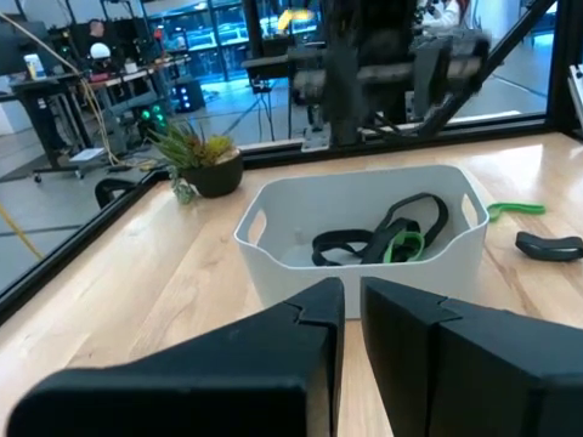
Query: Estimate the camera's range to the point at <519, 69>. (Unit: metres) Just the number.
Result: 3.22
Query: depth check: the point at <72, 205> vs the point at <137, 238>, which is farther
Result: point at <72, 205>
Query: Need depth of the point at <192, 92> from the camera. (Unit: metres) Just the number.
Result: 4.27
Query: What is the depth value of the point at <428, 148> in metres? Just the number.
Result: 0.67
